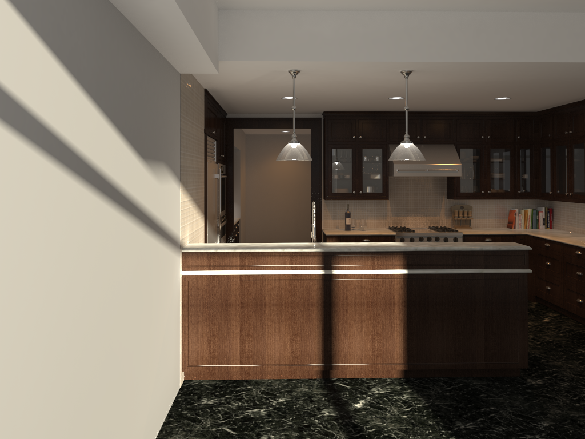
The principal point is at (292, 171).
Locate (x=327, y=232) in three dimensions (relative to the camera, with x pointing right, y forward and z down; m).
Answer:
(0.48, 6.90, 0.83)

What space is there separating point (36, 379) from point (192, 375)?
8.82 feet

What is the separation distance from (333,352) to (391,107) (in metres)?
3.62

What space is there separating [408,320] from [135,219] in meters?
2.45

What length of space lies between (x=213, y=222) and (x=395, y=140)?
9.35 feet

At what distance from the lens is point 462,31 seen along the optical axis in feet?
13.4

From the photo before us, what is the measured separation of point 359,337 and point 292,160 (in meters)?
1.61

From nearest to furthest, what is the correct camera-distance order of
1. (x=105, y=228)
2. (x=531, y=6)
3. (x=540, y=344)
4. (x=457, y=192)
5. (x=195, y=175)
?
(x=105, y=228), (x=531, y=6), (x=195, y=175), (x=540, y=344), (x=457, y=192)

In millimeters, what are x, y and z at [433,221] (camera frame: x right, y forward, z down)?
(2090, 7455, 734)

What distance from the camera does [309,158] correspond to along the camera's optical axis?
432 cm

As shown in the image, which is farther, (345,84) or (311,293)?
(345,84)

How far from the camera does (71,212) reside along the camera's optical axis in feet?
6.32

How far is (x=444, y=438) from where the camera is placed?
3.21 m

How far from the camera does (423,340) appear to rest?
412 centimetres

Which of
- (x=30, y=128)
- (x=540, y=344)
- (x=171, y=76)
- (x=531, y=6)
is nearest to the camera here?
(x=30, y=128)

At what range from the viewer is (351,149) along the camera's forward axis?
23.4 ft

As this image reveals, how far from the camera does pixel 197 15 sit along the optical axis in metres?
3.01

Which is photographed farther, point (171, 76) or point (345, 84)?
point (345, 84)

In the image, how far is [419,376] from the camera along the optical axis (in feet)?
13.7

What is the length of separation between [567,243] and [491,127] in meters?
2.01

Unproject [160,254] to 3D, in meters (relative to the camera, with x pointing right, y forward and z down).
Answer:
(-0.88, 3.36, 0.55)

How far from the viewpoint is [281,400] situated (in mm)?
3764
